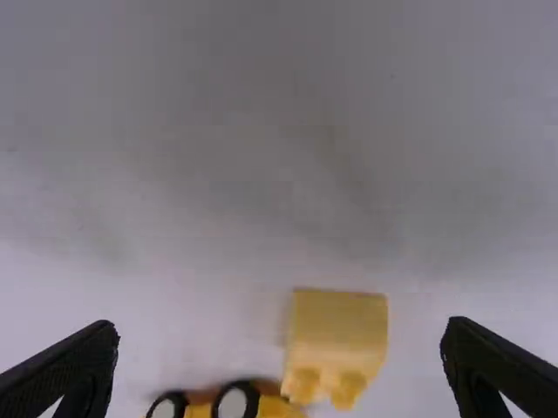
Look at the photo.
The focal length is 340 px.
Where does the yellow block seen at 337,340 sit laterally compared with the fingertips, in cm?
Estimate: 1.8 centimeters to the right.

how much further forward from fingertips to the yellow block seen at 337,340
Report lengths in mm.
Around 13 millimeters forward.

